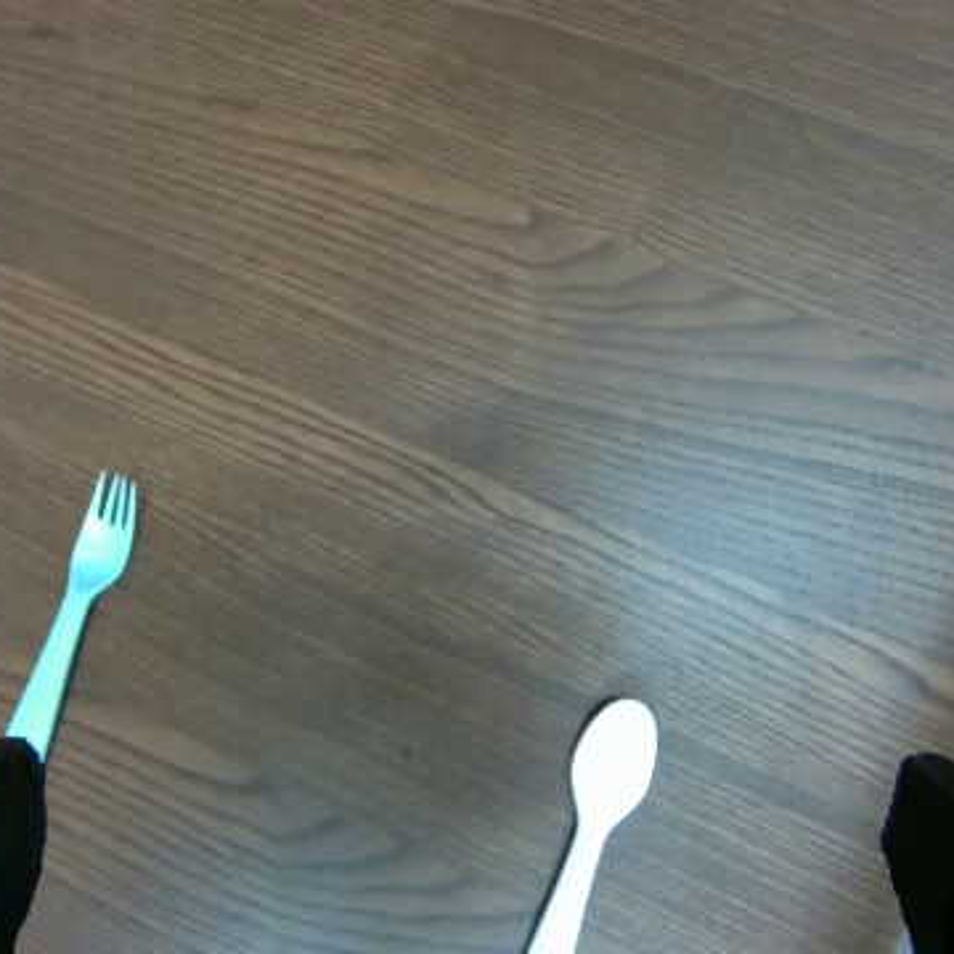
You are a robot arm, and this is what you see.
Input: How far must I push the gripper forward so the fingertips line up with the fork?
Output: 26.9 centimeters.
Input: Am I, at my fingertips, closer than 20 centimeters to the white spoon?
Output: No.
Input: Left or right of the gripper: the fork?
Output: Left.
